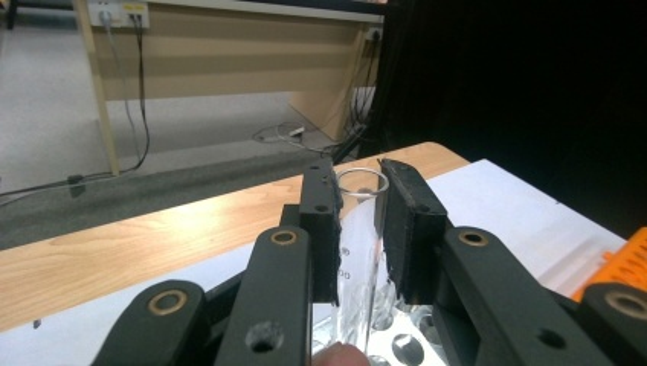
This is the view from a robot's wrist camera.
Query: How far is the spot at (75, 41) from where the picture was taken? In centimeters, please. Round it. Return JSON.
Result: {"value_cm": 271}
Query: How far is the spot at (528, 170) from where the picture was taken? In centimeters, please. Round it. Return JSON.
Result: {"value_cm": 109}
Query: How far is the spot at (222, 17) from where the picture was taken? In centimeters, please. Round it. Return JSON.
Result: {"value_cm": 128}
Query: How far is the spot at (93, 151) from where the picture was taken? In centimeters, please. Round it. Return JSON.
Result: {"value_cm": 152}
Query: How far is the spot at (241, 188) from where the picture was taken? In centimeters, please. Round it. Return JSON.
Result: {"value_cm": 149}
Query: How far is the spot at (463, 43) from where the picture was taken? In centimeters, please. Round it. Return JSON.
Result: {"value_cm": 122}
